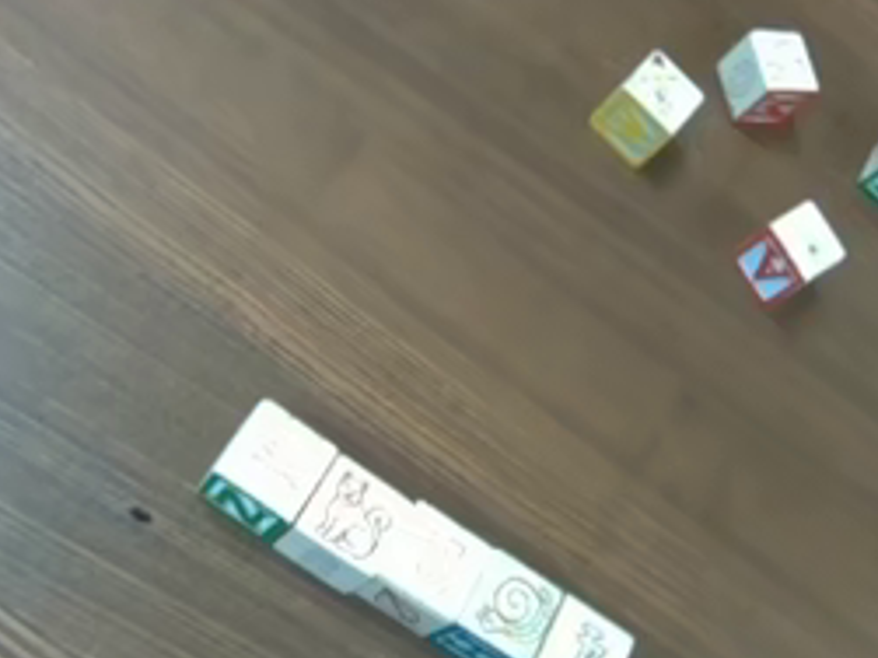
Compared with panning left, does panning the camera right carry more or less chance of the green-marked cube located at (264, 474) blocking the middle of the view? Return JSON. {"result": "less"}
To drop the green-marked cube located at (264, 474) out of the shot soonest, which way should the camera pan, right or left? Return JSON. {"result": "right"}
